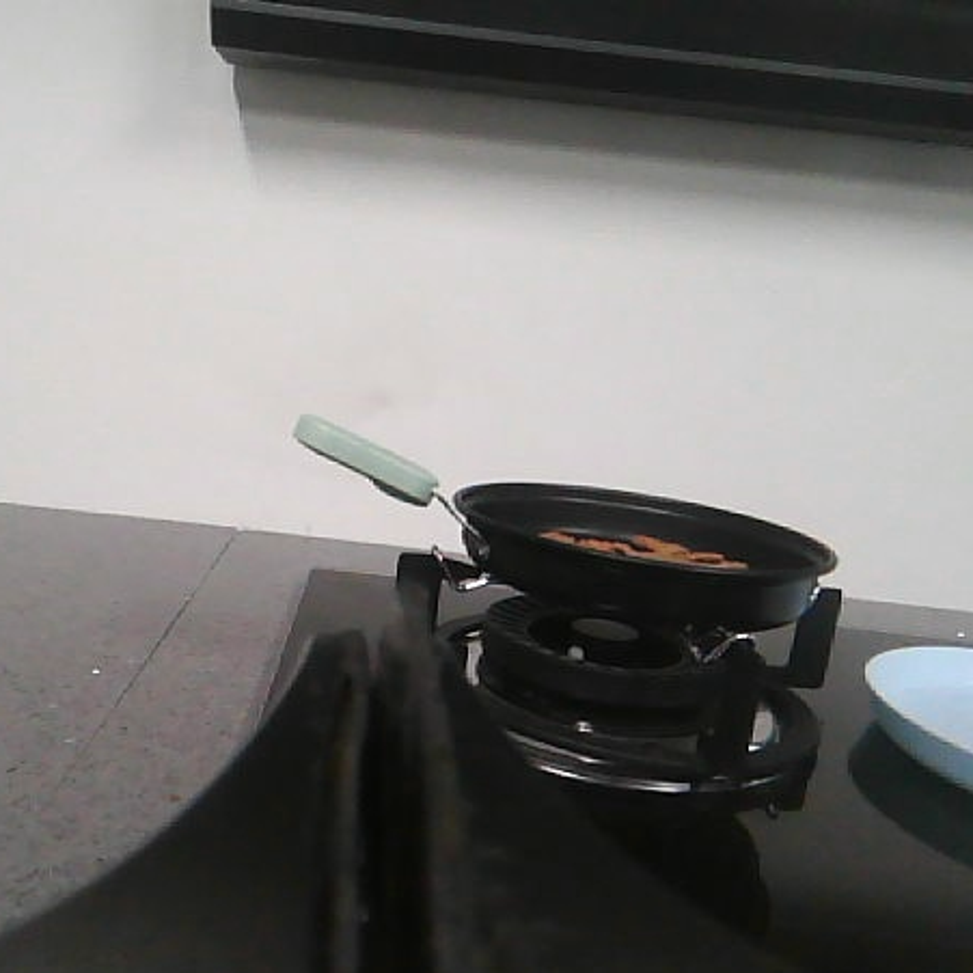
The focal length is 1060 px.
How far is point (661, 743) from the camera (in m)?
0.417
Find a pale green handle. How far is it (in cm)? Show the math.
Position in the image: (398, 475)
Edge pixels: (295, 425), (434, 495)
Size in pixels = sqrt((434 - 295)^2 + (495 - 425)^2) = 156 px
Actual size: about 6.4 cm
Depth = focal length * actual size / size in pixels = 1060 * 6.4 / 156 = 43.5 cm
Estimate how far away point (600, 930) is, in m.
0.064
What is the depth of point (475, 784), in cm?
8.7
